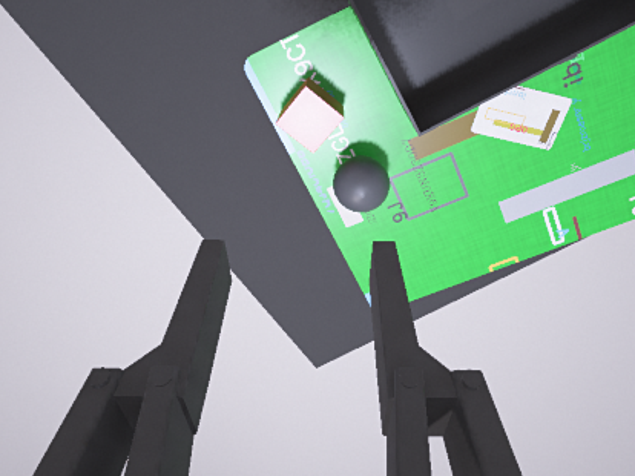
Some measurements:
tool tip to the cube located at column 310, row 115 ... 0.26 m
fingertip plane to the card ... 0.28 m
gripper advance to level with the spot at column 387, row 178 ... 0.23 m
